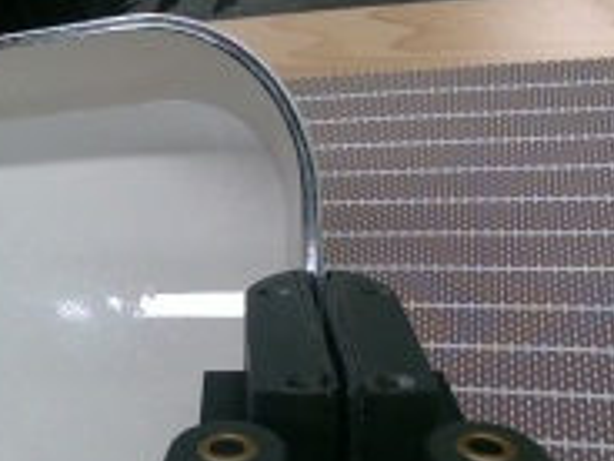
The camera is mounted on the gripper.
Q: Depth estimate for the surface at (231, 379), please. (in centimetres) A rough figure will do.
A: The surface at (231, 379) sits 9cm from the camera.
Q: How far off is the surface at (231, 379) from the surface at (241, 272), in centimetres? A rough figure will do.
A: Measured point to point, the surface at (241, 272) and the surface at (231, 379) are 6cm apart.
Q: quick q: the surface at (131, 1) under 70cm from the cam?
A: No.
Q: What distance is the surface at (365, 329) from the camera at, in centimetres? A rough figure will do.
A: From the viewpoint of this photo, the surface at (365, 329) is 9cm away.
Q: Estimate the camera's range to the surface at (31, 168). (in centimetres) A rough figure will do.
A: The range from the camera to the surface at (31, 168) is 17cm.
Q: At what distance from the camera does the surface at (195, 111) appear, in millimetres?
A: The camera sees the surface at (195, 111) at a depth of 164mm.
